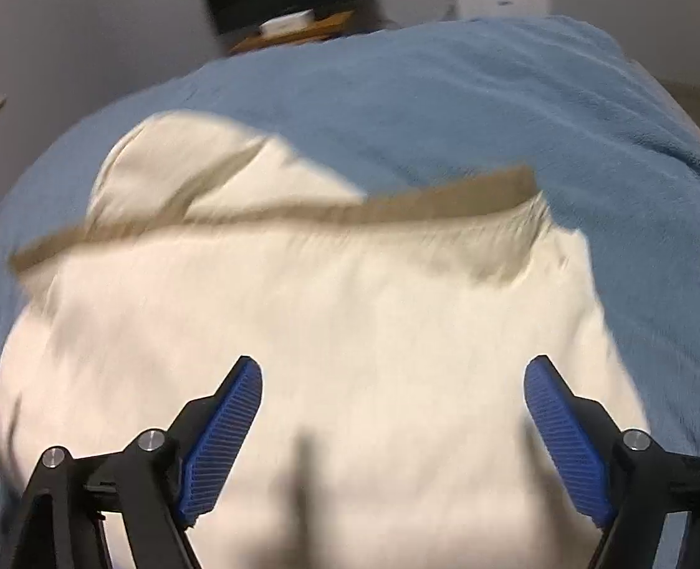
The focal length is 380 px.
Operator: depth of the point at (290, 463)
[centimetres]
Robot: Maybe 16.6 centimetres.
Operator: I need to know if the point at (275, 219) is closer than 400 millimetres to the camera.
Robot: Yes.
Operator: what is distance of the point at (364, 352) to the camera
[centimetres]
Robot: About 19.1 centimetres from the camera.
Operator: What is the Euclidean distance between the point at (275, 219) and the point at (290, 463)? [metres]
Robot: 0.158 metres
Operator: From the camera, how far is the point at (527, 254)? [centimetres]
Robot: Looks like 21.5 centimetres.
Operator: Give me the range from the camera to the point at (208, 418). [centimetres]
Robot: About 8.7 centimetres.
